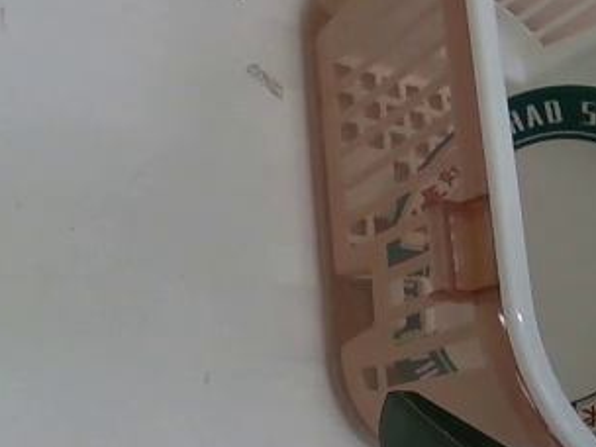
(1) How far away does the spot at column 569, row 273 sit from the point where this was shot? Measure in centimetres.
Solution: About 42.1 centimetres.
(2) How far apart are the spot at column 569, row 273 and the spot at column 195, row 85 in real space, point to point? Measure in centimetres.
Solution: About 24.0 centimetres.
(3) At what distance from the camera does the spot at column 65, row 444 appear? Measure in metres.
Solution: About 0.363 metres.
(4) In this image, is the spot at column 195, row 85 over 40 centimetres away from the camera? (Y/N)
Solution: Y.
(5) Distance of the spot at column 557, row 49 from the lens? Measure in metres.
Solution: About 0.616 metres.
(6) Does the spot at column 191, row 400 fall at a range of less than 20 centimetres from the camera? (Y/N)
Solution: N.
